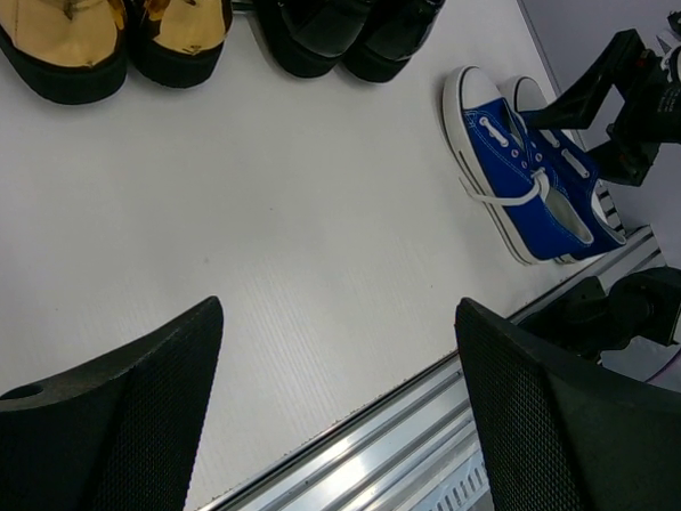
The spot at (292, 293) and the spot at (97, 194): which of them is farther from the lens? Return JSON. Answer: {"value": "spot at (292, 293)"}
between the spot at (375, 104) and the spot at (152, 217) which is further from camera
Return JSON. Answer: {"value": "spot at (375, 104)"}
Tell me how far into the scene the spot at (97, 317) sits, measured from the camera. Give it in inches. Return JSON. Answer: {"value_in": 12.2}
